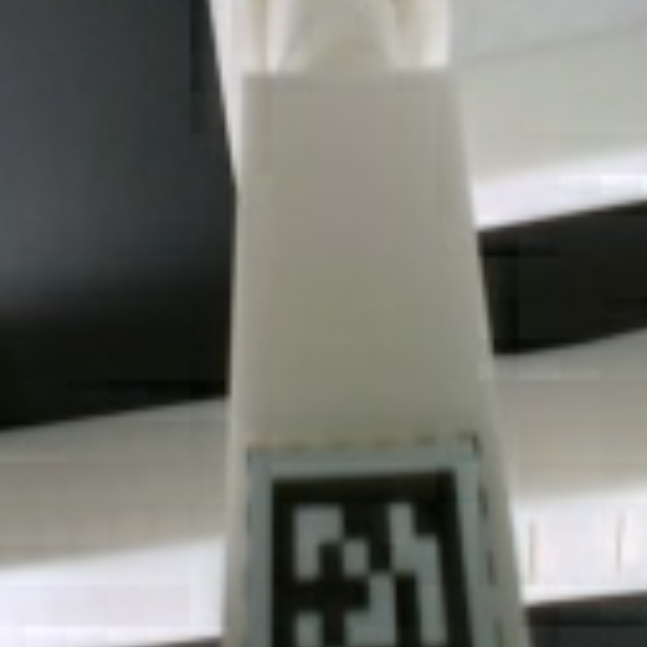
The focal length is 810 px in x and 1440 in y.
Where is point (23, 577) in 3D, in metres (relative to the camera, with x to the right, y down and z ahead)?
(-0.076, 0.036, 0.203)

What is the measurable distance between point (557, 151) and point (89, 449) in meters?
0.127

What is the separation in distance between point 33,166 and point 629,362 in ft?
0.487

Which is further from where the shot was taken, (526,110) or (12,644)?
(12,644)

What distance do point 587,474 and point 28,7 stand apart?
0.140 m

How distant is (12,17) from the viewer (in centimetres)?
18.2

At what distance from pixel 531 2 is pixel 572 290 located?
0.048 m

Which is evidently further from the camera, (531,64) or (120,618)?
(120,618)

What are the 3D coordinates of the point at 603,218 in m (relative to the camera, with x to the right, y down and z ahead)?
(0.067, -0.014, 0.196)

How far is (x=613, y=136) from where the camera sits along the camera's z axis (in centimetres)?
18.5

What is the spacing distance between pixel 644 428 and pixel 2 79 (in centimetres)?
15.6

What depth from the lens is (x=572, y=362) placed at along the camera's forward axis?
0.679 feet

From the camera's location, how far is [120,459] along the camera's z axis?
0.704 feet

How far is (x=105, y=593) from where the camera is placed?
204 mm

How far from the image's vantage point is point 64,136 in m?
0.193

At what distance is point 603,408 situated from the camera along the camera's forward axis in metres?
0.198

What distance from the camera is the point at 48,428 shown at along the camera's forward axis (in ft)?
0.735

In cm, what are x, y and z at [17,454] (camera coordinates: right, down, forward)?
(-8.3, 2.0, 22.1)

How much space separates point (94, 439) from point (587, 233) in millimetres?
131

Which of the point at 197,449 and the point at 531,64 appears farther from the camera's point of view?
the point at 197,449

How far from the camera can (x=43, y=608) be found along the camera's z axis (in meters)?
0.206
